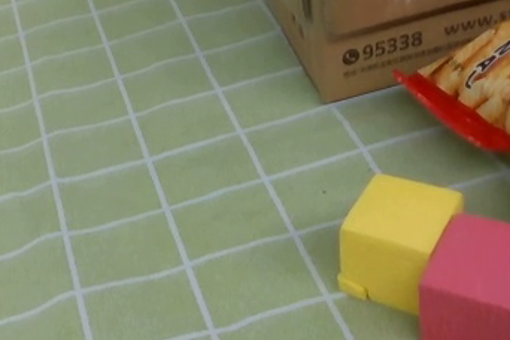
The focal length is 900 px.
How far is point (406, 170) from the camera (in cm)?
40.7
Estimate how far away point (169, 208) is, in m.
0.419
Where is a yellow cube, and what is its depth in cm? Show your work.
Position in the image: (398, 218)
Endpoints: (367, 297), (417, 182)
Apparent size = √((417 − 367)² + (297 − 182)²) = 125 px
Actual size ≈ 4.8 cm
Distance = focal length × actual size / apparent size = 900 × 4.8 / 125 = 34.6 cm
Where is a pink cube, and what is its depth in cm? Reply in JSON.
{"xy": [485, 282], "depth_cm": 30.5}
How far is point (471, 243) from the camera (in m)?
0.319
